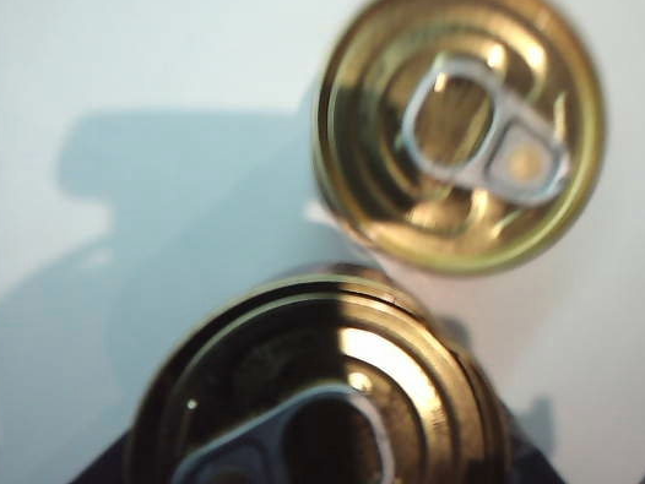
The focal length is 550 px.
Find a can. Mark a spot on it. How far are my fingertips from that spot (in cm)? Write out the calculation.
Where the fingertips would meet: pixel (332, 414), depth ≈ 9.5 cm
Can: pixel (459, 121), depth ≈ 10.3 cm
Forward = object depth - fingertip depth = 10.3 - 9.5 = 0.8 cm
Right of the fingertips ≈ 2.3 cm
Down from the fingertips ≈ -5.1 cm
Straight-line distance = √(forward² + right² + down²) = √(0.8² + 2.3² + (-5.1)²) = 5.7 cm
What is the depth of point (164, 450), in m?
0.082
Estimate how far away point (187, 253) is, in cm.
16.2
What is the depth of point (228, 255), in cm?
16.4
